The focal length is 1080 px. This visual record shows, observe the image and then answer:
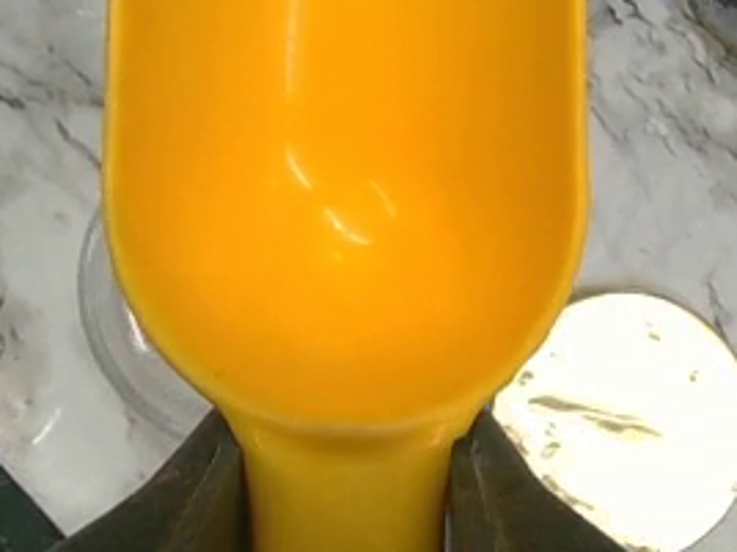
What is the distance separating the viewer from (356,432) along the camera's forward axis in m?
0.12

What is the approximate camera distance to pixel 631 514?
0.33 metres

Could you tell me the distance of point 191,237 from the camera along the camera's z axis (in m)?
0.13

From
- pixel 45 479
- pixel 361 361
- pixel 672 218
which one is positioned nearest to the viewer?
pixel 361 361

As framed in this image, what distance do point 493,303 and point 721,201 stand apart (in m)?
0.23

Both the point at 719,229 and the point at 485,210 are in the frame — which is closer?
the point at 485,210

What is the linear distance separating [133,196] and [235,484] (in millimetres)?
38

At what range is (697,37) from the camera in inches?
13.28

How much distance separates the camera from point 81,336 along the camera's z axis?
31.7 cm

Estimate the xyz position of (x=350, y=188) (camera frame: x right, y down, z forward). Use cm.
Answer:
(-0.2, -1.1, 14.0)

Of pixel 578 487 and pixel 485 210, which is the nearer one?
pixel 485 210

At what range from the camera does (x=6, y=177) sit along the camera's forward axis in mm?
316

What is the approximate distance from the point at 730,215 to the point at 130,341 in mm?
188

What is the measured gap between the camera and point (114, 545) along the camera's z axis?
93 mm

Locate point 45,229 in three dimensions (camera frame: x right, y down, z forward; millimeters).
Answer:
(-94, -14, 317)

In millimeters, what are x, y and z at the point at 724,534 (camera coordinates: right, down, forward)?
(112, 81, 333)

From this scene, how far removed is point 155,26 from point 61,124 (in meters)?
0.20

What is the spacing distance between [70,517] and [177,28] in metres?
0.21

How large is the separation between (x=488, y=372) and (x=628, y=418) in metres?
0.22

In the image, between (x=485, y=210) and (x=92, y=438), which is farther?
(x=92, y=438)

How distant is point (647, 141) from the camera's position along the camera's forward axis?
0.34 m

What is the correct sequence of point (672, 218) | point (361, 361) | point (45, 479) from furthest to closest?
point (672, 218) → point (45, 479) → point (361, 361)

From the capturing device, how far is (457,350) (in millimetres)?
125
